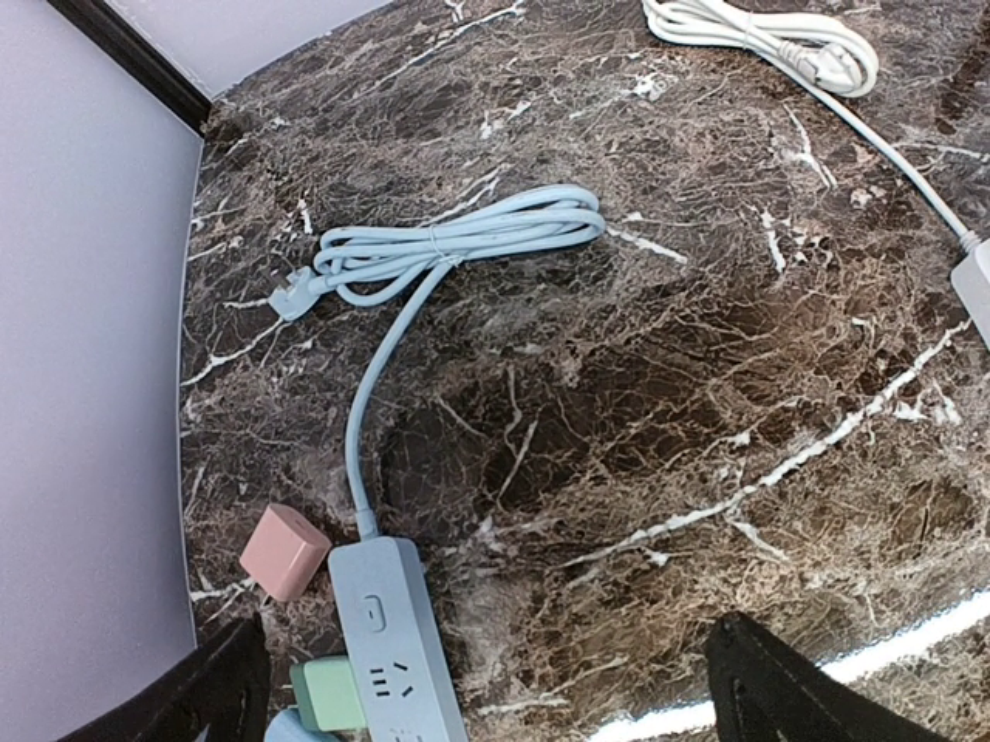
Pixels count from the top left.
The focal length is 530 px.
Operator: Would you be wrong to say the white strip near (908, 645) is in neither the centre nor the right of the picture?
Robot: yes
Operator: Is the strip of image to the left of the pink cube plug wider than the strip to its right?
Robot: no
Operator: If the image were rotated 90 degrees counterclockwise, would the white strip be above or below the pink cube plug?
Robot: above
